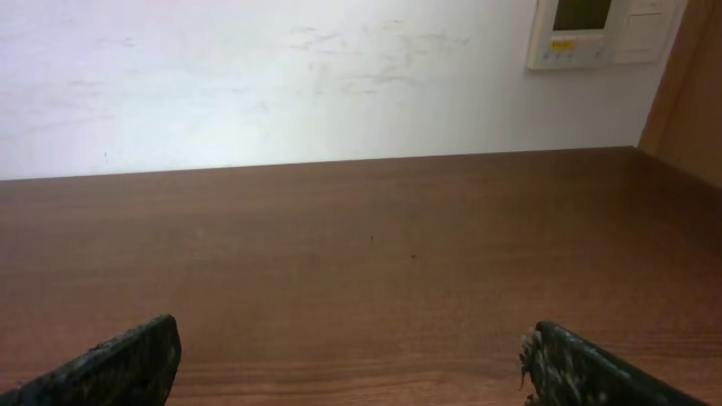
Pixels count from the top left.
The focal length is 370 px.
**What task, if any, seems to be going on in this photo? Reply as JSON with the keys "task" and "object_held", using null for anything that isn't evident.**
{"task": null, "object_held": null}

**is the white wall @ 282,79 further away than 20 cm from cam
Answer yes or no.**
yes

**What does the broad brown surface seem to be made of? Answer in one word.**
Wood

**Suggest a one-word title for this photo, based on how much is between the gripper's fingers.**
Empty

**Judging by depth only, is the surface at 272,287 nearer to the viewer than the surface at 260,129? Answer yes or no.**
yes

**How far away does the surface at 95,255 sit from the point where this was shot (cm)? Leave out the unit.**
41.1

